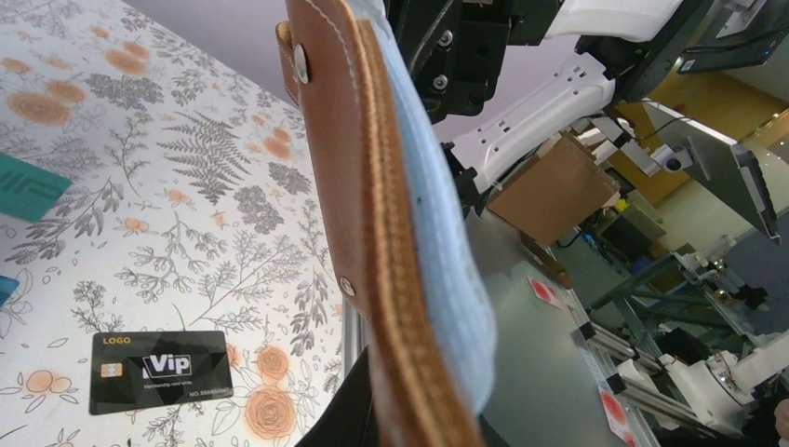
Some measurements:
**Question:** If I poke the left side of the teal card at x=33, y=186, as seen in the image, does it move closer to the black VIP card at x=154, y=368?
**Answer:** yes

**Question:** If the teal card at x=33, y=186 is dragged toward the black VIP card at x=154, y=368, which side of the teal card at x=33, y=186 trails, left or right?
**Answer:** left

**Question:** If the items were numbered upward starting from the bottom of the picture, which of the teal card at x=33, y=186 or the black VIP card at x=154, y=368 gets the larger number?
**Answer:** the teal card

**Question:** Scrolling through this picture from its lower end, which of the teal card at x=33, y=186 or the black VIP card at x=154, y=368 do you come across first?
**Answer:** the black VIP card

